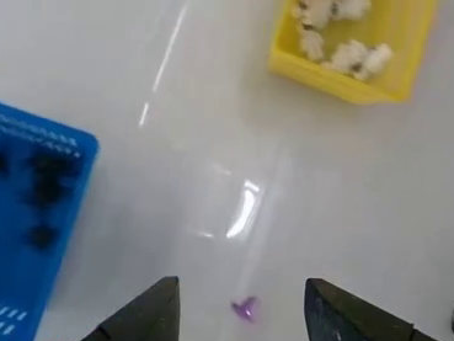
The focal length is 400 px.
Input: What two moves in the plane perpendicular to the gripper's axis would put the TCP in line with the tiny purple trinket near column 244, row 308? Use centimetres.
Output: Right 2.0 cm; down 12.7 cm.
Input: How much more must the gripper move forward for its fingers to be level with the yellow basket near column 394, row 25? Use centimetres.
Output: 28.5 cm.
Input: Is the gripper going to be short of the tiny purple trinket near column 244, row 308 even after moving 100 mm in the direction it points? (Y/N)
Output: Y.
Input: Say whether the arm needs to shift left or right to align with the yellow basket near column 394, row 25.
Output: Right.
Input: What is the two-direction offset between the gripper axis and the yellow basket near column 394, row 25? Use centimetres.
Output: Right 15.0 cm; up 10.2 cm.
